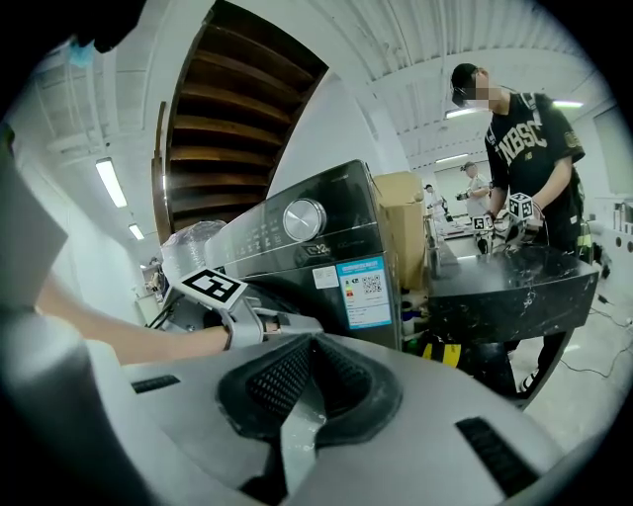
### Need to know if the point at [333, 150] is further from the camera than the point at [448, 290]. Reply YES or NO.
YES

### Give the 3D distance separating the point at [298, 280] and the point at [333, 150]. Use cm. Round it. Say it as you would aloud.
one hundred forty-nine centimetres

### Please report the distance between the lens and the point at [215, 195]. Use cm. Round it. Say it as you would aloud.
one hundred forty-nine centimetres

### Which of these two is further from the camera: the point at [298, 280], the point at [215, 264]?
the point at [215, 264]

